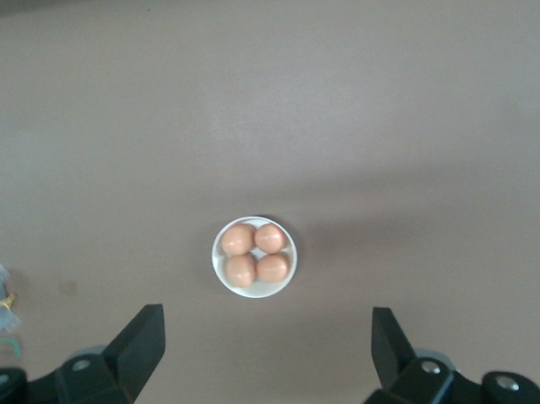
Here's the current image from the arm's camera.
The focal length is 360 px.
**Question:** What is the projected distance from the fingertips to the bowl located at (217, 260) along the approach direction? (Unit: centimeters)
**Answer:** 34.3 cm

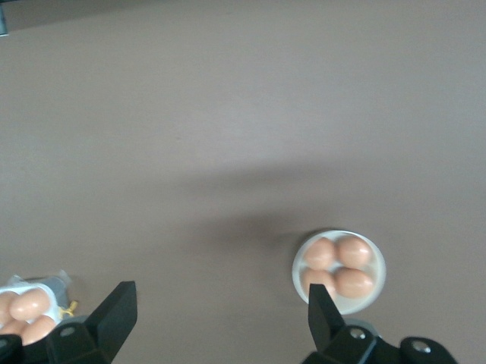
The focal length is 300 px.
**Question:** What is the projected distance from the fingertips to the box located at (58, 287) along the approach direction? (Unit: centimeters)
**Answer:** 27.6 cm

